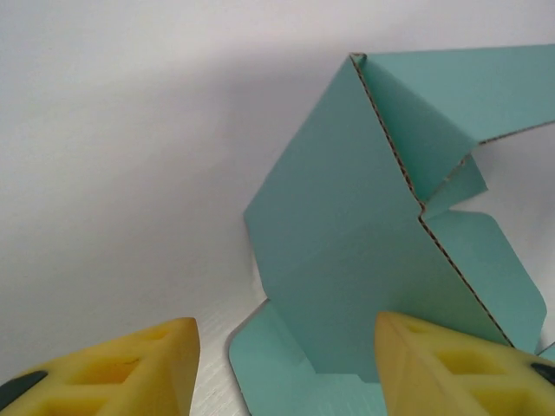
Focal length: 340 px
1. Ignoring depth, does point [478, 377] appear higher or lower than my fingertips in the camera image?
lower
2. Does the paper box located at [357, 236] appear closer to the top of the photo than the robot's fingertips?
yes
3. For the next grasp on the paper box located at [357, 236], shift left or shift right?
right
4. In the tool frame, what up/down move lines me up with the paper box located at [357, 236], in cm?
up 2.3 cm
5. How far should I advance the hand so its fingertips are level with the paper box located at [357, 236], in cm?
~1.4 cm
